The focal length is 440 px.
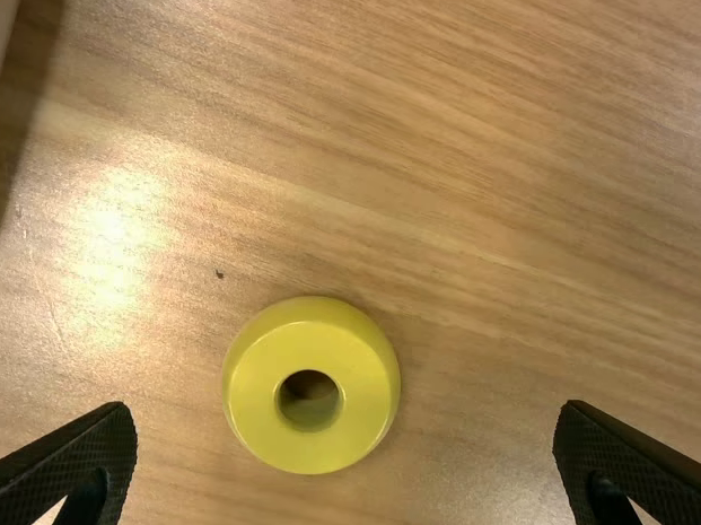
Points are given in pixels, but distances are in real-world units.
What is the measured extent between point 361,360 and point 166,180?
0.074 metres

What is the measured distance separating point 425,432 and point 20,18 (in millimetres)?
165

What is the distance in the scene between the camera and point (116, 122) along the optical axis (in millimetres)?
121

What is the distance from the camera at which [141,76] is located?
11.9cm

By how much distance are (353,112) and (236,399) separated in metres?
0.084

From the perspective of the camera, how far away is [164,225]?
4.92 inches

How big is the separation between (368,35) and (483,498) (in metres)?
0.146

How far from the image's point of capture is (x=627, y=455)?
0.071 metres

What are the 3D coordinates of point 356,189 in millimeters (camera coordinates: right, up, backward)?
(2, 21, -126)

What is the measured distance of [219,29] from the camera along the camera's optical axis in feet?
0.389

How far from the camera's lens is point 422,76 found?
12.3cm

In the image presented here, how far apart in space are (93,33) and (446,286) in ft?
0.398

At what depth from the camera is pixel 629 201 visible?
0.426 feet

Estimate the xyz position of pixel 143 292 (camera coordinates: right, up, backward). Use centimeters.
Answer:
(-6.1, -0.9, -12.8)

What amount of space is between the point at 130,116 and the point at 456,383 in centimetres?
12.3

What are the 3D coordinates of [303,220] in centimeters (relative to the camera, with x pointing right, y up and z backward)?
(-1.4, 1.2, -12.7)

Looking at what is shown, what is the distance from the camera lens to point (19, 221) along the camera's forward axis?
12.3 cm

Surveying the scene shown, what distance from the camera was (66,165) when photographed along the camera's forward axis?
0.399ft

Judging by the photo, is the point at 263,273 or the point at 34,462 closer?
the point at 34,462
